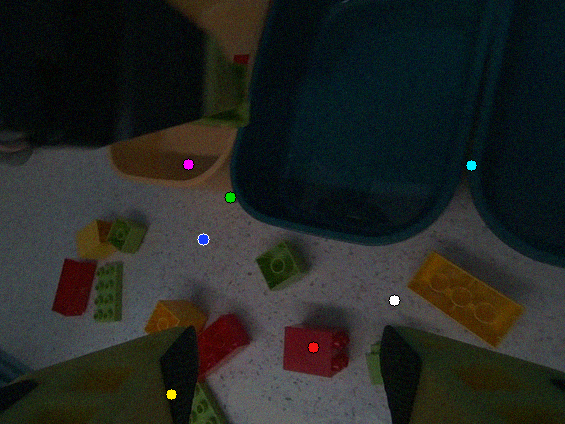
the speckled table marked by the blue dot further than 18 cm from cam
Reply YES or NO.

YES

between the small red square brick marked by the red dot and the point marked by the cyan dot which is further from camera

The small red square brick marked by the red dot sits farther back.

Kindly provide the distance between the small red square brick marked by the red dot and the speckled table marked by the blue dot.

Just about 16.4 cm.

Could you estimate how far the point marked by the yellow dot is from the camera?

Around 7.5 cm.

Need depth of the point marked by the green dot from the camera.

Roughly 35.0 cm from the viewpoint.

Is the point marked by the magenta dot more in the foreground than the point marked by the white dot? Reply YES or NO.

NO

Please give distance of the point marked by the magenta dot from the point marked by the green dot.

I get 7.0 cm.

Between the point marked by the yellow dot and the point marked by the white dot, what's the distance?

21.9 cm or so.

